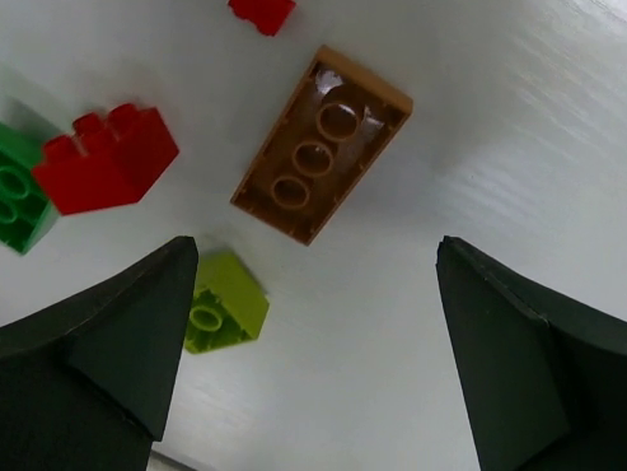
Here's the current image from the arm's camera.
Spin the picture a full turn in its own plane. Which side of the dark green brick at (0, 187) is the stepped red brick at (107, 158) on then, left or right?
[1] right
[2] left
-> [1]
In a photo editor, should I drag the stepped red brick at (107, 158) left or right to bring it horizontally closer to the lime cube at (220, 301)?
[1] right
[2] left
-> [1]
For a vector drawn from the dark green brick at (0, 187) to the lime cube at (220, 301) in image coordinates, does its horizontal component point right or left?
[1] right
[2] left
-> [1]
